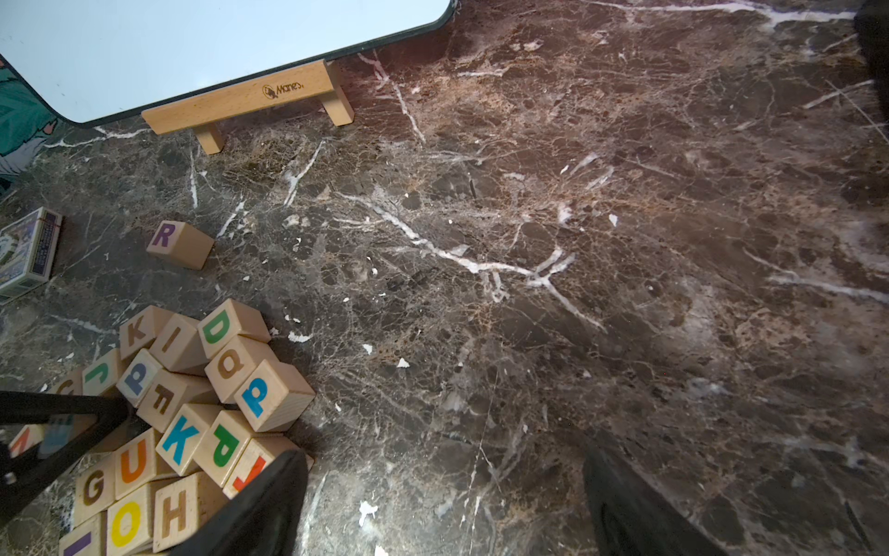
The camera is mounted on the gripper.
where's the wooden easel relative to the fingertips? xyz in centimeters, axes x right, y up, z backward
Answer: (-10.3, 20.6, -15.6)
